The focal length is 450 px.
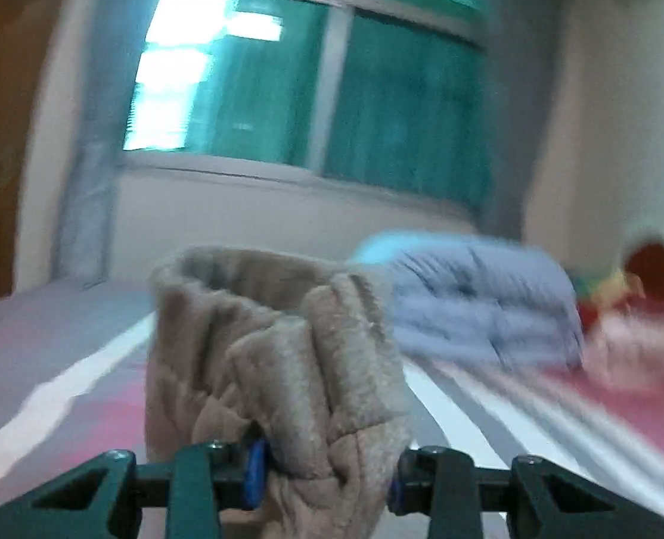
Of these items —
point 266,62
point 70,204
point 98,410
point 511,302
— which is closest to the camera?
point 98,410

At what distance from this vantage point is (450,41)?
6.125ft

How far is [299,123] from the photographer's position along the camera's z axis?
1780 millimetres

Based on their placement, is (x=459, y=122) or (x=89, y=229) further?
(x=459, y=122)

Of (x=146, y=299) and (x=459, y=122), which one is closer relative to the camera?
(x=146, y=299)

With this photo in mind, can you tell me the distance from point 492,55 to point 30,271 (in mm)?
2164

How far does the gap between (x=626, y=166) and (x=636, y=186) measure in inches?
4.55

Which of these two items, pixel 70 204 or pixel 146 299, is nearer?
pixel 146 299

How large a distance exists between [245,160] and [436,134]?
2.724 ft

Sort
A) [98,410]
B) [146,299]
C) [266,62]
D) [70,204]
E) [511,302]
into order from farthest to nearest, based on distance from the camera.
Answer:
[266,62] > [70,204] > [146,299] > [511,302] > [98,410]

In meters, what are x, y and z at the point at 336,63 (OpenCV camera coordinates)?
(0.021, -0.889, 1.771)

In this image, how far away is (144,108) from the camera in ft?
5.505

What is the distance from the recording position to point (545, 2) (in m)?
1.720

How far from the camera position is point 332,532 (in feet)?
0.384

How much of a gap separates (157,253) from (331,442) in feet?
5.370

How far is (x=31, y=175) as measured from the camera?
1486mm

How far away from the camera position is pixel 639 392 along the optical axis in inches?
33.62

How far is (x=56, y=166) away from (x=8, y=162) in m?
0.237

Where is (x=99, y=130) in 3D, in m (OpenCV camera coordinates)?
(-0.848, -0.540, 1.434)

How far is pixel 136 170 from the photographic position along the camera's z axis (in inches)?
63.20

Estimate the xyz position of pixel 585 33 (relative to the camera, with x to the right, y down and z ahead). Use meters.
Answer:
(1.291, -1.271, 1.797)

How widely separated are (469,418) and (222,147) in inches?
59.37

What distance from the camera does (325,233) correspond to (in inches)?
68.49
